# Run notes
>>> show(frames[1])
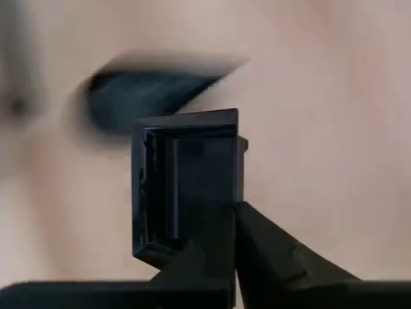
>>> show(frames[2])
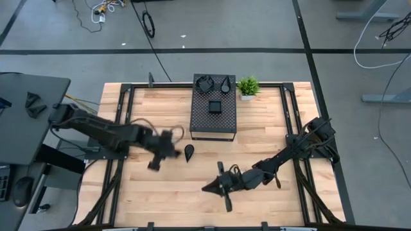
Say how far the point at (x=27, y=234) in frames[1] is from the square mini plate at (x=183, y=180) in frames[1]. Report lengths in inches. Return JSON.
{"estimate_in": 5.0}

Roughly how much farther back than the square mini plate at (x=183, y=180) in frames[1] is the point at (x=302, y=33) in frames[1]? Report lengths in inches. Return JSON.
{"estimate_in": 2.5}

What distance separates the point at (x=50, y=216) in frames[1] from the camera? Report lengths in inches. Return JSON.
{"estimate_in": 7.8}

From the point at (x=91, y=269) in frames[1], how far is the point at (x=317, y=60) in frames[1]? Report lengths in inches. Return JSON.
{"estimate_in": 7.3}

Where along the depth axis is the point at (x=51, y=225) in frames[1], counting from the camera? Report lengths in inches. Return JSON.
{"estimate_in": 7.7}

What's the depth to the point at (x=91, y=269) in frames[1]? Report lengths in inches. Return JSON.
{"estimate_in": 7.5}

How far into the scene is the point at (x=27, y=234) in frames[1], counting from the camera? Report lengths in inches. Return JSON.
{"estimate_in": 7.8}

